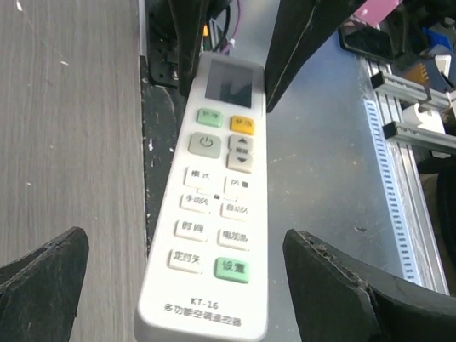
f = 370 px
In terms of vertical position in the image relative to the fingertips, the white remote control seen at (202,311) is further down.
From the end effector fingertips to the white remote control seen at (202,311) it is 5.5 centimetres.
